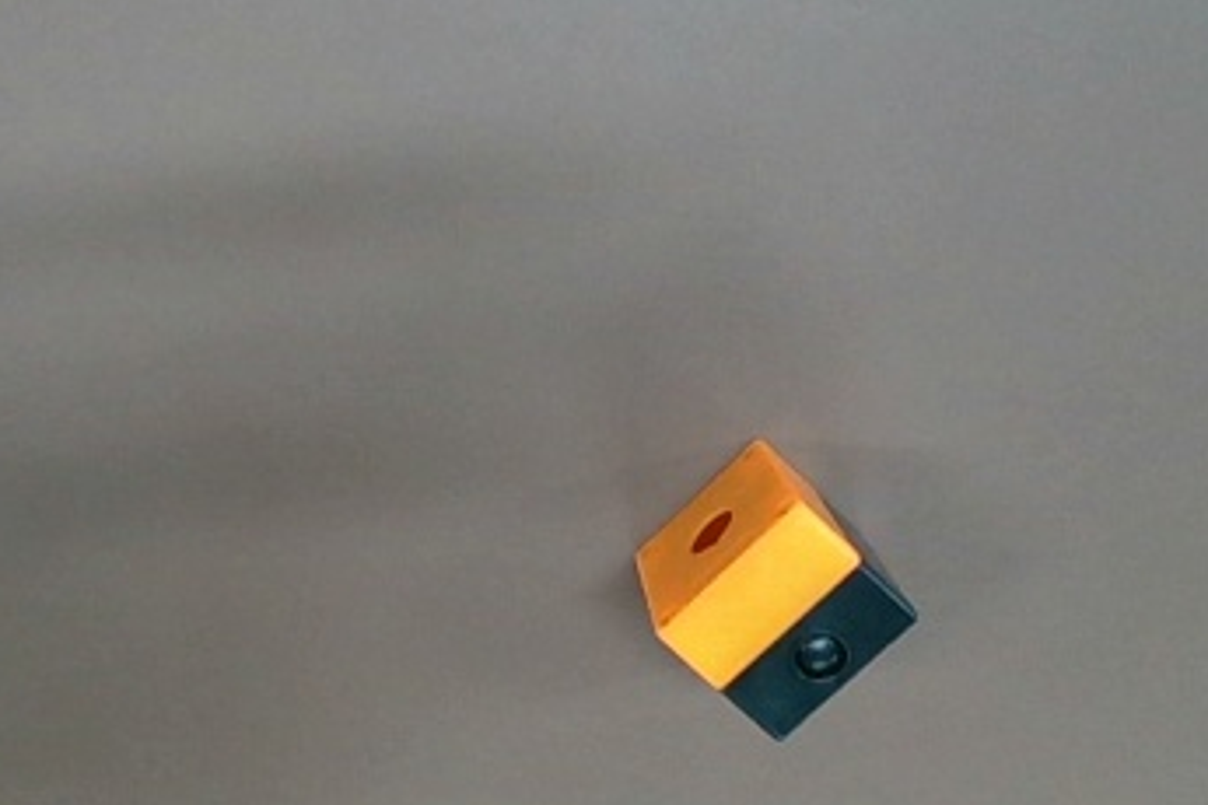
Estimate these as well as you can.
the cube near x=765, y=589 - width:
9 centimeters
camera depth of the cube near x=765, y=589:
48 centimeters
